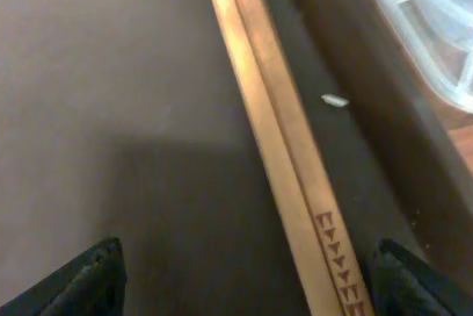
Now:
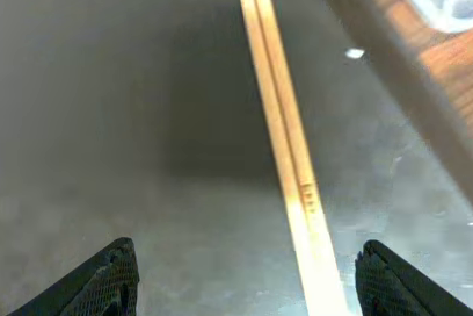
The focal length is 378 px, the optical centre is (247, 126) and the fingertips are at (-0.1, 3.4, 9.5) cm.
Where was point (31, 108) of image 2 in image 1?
out of view
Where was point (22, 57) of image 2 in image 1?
out of view
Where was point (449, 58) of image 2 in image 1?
[470, 153]
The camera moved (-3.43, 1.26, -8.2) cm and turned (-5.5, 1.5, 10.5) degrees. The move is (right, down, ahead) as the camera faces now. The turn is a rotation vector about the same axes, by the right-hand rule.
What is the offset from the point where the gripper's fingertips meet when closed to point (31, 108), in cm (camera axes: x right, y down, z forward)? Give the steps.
Same point in image 1: out of view, so can't triangulate
Depth by eye ≈ 19.3 cm
Right of the camera = (x - centre x) * depth / focal length = (31 - 247) * 19.3 / 378 = -11.0 cm
Down from the camera = (y - centre y) * depth / focal length = (108 - 126) * 19.3 / 378 = -0.9 cm
Offset = (right, down, depth) - fingertips = (-11.0, -0.9, 19.3) - (-0.1, 3.4, 9.5) = (-10.9, -4.3, 9.8) cm
Between the fingers? no
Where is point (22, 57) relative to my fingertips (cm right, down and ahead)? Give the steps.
Same point in image 1: out of view, so can't triangulate
Depth by eye ≈ 19.8 cm
Right of the camera = (x - centre x) * depth / focal length = (22 - 247) * 19.8 / 378 = -11.8 cm
Down from the camera = (y - centre y) * depth / focal length = (57 - 126) * 19.8 / 378 = -3.6 cm
Offset = (right, down, depth) - fingertips = (-11.8, -3.6, 19.8) - (-0.1, 3.4, 9.5) = (-11.7, -7.0, 10.3) cm
Between the fingers? no
